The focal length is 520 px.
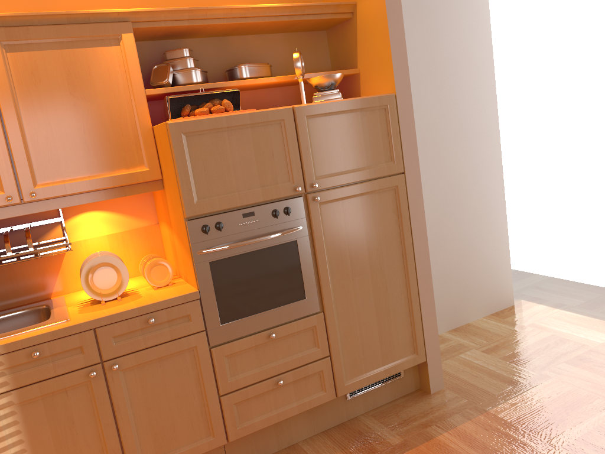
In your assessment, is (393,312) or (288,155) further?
(393,312)

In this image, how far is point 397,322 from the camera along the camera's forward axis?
2.86 metres

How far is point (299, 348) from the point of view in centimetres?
259

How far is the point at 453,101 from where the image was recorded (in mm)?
3659

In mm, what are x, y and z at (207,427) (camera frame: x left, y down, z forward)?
(438, 919, 2407)

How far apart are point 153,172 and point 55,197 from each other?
0.43 m

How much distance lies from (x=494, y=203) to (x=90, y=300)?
9.49ft

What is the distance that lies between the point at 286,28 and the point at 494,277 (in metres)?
2.41

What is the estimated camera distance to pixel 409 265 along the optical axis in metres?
2.85

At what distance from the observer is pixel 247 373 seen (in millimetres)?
2472

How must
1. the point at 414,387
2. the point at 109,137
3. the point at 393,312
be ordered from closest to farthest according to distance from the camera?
the point at 109,137 < the point at 393,312 < the point at 414,387

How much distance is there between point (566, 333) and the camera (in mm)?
3505

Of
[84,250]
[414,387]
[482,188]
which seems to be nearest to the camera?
[84,250]

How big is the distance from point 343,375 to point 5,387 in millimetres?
1532

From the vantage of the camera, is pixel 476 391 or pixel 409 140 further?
pixel 476 391

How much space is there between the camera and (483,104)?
379 cm

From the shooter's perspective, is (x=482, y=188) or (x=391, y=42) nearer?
(x=391, y=42)

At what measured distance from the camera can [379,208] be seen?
274 centimetres

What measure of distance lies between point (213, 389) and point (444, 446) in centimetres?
114

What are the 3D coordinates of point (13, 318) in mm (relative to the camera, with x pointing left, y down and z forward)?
(1325, 418, 2400)

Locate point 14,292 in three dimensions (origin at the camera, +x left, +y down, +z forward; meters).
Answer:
(1.39, 0.32, 2.52)

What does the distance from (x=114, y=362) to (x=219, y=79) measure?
1580 mm

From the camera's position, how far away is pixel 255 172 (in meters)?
2.41
